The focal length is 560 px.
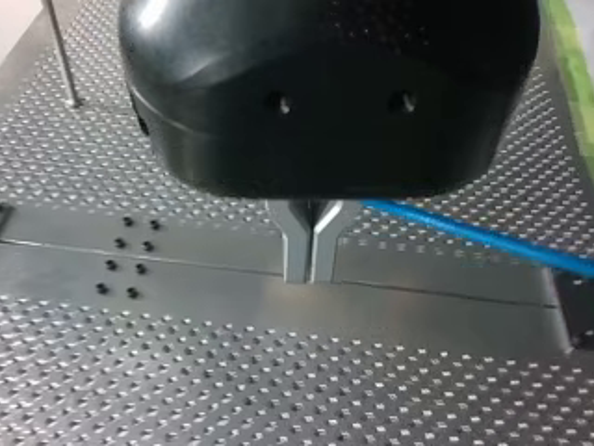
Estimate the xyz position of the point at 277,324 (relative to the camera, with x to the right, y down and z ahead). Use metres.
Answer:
(-0.019, 0.096, 0.534)

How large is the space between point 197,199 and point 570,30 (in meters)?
0.691

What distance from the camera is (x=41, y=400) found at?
0.464 meters

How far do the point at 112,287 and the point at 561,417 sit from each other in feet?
1.393

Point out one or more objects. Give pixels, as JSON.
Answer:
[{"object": "cable", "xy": [507, 246]}]

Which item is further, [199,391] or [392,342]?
[392,342]

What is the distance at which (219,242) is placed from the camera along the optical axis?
1.953 ft

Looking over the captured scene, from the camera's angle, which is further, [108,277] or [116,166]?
[116,166]

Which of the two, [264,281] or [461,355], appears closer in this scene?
[461,355]

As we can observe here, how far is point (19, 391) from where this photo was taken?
46.8cm

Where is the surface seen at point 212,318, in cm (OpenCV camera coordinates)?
(-8.1, 9.1, 53.2)

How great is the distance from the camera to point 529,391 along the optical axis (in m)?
0.507

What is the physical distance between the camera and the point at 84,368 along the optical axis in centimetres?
48.9

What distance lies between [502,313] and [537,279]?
63 mm

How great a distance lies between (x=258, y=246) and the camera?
0.597 meters

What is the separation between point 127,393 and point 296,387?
0.147 m

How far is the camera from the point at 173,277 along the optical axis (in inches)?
22.04

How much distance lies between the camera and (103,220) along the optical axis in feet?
1.983
